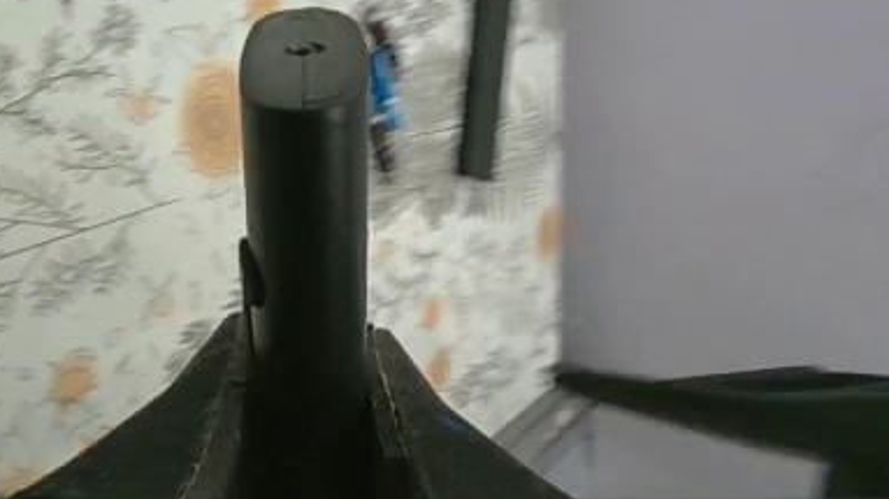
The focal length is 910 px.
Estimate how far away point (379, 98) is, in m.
0.455
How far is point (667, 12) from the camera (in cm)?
65.5
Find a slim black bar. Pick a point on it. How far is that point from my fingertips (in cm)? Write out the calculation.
Where the fingertips would meet: at (312, 343), depth ≈ 14.9 cm
Slim black bar: at (305, 63), depth ≈ 9.2 cm
Forward = object depth - fingertip depth = 9.2 - 14.9 = -5.7 cm
Right of the fingertips ≈ 0.0 cm
Down from the fingertips ≈ -3.5 cm
Total distance = √(forward² + right² + down²) = √((-5.7)² + 0.0² + (-3.5)²) = 6.7 cm
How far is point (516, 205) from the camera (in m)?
0.621
